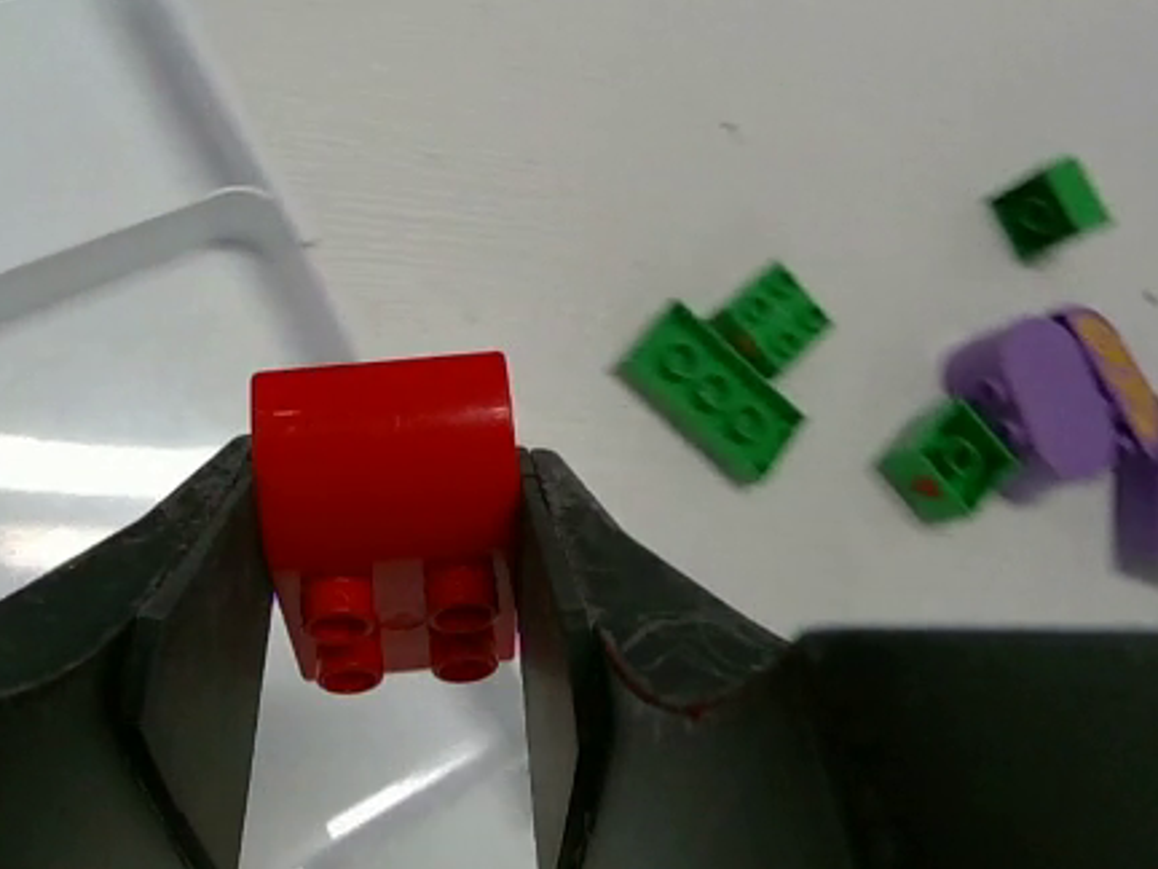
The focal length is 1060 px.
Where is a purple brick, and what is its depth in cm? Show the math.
Position in the image: (1025, 374)
Opposite edges: (998, 332), (1065, 481)
Span in pixels = √((1065 − 998)² + (481 − 332)²) = 163 px
Actual span ≈ 5.8 cm
Distance = focal length × actual span / span in pixels = 1060 × 5.8 / 163 = 37.7 cm
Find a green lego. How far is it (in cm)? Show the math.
Position in the image: (703, 387)
Opposite edges: (644, 332), (778, 456)
Span in pixels = √((778 − 644)² + (456 − 332)²) = 183 px
Actual span ≈ 6.5 cm
Distance = focal length × actual span / span in pixels = 1060 × 6.5 / 183 = 37.7 cm
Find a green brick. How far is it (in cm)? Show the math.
Position in the image: (767, 320)
Opposite edges: (740, 288), (803, 351)
Span in pixels = √((803 − 740)² + (351 − 288)²) = 89 px
Actual span ≈ 3.1 cm
Distance = focal length × actual span / span in pixels = 1060 × 3.1 / 89 = 36.9 cm
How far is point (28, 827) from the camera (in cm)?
5.9
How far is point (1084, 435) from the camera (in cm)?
37.9
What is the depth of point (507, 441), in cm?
12.7
